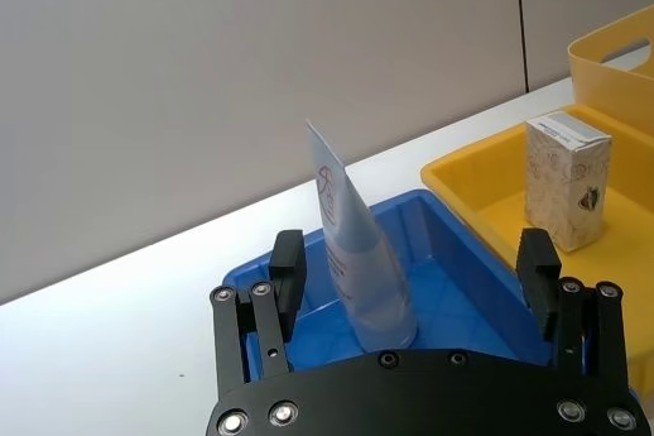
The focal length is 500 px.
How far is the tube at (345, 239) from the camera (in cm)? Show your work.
Actual size ~ 3.2 cm
Opposite edges: (326, 248), (378, 226)
Apparent size = sqrt((378 - 326)**2 + (248 - 226)**2) = 56 px
Distance = focal length * actual size / apparent size = 500 * 3.2 / 56 = 28.6 cm
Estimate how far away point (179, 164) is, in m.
0.49
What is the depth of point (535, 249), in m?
0.17
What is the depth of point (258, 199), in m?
0.55
